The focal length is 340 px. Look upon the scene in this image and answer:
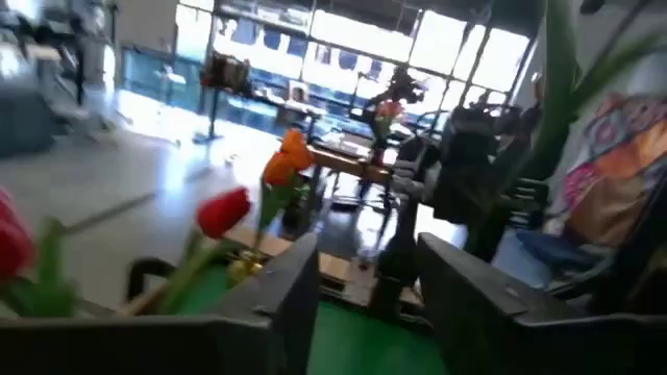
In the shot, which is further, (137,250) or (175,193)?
(175,193)

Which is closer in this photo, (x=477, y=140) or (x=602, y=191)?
(x=477, y=140)

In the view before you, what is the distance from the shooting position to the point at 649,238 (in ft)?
1.773

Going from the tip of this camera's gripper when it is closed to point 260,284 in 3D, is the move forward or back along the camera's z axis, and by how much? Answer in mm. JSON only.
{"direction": "back", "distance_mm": 40}

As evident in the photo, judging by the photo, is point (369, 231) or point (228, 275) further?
point (369, 231)

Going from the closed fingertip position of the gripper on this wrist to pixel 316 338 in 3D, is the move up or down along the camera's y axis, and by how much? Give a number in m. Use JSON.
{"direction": "down", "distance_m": 0.234}

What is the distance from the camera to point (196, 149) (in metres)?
4.083

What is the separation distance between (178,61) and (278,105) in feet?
5.588

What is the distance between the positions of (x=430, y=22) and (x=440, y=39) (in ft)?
0.790

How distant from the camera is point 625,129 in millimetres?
2745

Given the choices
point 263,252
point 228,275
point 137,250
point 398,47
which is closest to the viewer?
point 228,275

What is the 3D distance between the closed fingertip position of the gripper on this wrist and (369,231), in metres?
2.723

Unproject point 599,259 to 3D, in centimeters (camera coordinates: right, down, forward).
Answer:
(176.3, 46.5, 223.9)

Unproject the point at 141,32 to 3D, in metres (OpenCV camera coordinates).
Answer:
(-2.629, -2.122, 4.489)

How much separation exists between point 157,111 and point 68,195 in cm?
279.7

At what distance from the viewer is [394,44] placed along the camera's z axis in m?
4.449

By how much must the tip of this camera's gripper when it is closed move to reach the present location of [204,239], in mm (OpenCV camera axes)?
(-117, 20, 163)

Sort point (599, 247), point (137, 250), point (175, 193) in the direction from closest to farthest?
point (137, 250) → point (599, 247) → point (175, 193)

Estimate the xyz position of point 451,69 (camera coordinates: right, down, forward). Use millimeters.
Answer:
(1512, -1599, 4423)

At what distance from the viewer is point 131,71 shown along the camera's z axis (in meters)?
4.722

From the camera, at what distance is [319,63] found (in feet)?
14.889

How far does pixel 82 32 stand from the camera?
129.39 inches

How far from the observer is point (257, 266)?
0.551 m

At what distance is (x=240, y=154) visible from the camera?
4316mm

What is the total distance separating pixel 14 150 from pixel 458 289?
11.976ft

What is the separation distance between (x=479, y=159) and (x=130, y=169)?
3.366 meters

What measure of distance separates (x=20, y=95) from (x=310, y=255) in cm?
354.6
